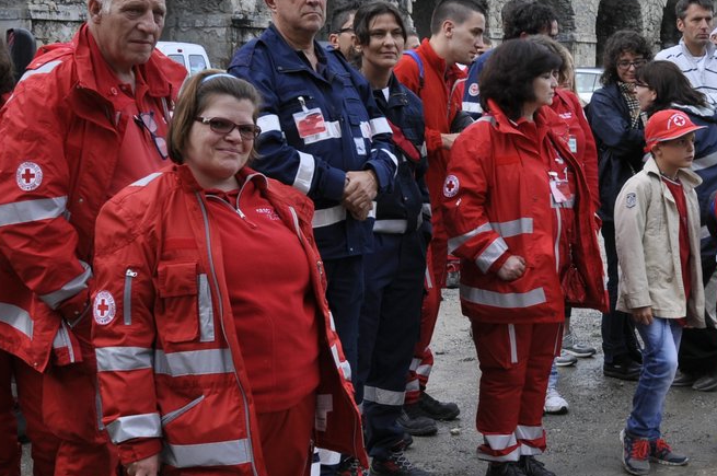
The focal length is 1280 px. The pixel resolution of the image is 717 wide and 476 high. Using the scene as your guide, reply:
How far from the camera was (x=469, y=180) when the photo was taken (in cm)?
517

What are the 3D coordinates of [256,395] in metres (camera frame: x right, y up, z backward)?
(-0.26, -0.41, -3.40)

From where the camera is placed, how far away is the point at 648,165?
599cm

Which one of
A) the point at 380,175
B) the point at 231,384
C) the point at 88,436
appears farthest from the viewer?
the point at 380,175

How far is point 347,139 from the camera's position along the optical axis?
4.92m

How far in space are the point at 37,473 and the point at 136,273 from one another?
1455 millimetres

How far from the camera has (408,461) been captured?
585cm

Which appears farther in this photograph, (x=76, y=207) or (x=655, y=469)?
(x=655, y=469)

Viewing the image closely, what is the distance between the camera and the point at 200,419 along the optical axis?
10.8 feet

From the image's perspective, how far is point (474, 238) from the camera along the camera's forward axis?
514cm

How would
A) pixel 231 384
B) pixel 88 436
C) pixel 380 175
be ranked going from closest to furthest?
1. pixel 231 384
2. pixel 88 436
3. pixel 380 175

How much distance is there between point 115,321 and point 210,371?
0.27 meters

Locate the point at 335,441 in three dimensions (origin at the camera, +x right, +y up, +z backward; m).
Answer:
(-0.06, -0.57, -3.63)

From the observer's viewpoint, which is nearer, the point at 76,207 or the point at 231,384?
the point at 231,384

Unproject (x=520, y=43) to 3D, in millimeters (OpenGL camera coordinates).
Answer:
(662, 796, -5231)

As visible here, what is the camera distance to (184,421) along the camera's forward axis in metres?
3.28

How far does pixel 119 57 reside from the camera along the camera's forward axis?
410 centimetres

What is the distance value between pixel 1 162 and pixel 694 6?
451cm

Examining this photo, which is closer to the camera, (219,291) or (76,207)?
(219,291)

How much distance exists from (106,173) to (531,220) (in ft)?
5.98

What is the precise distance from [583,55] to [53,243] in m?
26.8

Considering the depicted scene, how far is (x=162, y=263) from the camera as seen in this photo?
3325mm

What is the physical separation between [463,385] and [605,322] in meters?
0.93
